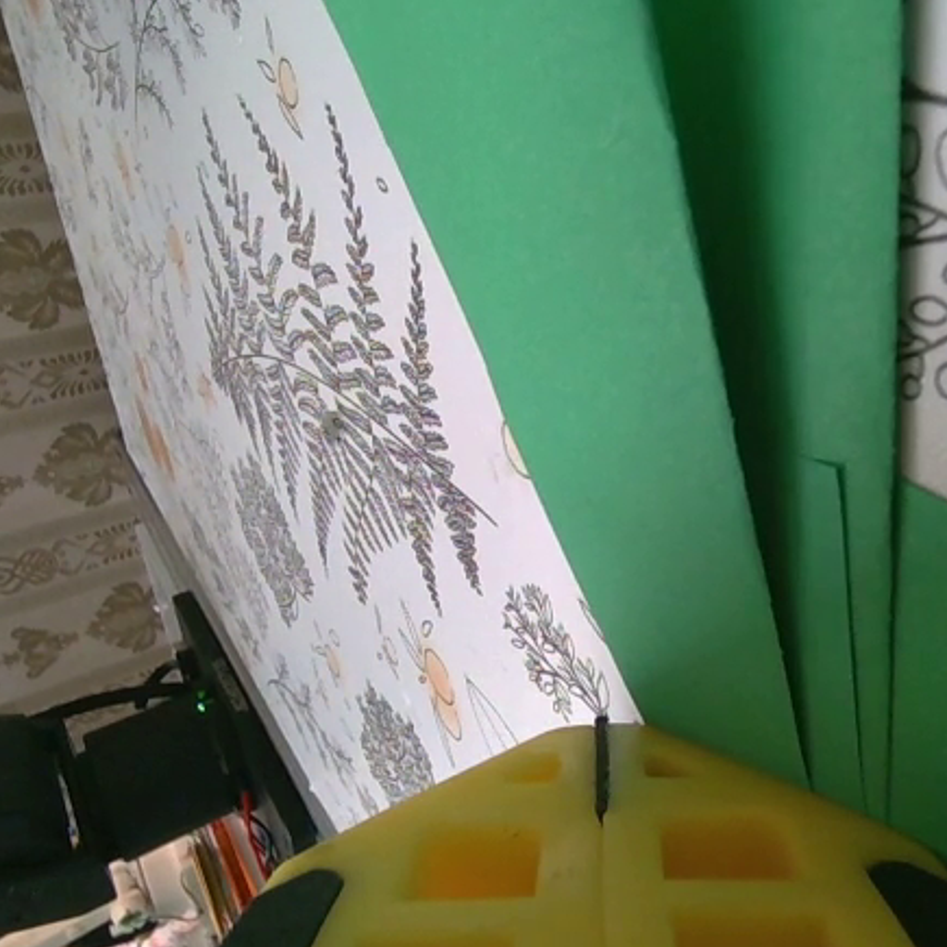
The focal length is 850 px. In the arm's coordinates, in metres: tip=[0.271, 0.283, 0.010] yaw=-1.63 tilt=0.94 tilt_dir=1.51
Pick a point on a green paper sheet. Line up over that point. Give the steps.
Green paper sheet: pixel (497, 40)
Going straight down, the gripper lands at: (642, 745)
Error right in the image ≈ -0.010 m
Error up in the image ≈ 0.073 m
Image right, in the arm's axes = (cos(yaw), sin(yaw)) = (cos(-1.63), sin(-1.63)) = (-0.059, -0.998)
Image up, in the arm's axes = (-sin(yaw), cos(yaw)) = (0.998, -0.059)
Move = error right * image right + error up * image up = -0.010 * (-0.059, -0.998) + 0.073 * (0.998, -0.059) = (0.073, 0.006) m
Goal = tip + move = (0.271, 0.283) + (0.073, 0.006) = (0.344, 0.289) m
Length of the move = sqrt(0.073^2 + 0.006^2) = 0.073 m
Lined up already (within 0.02 m)? 0.073 >= 0.02, so no
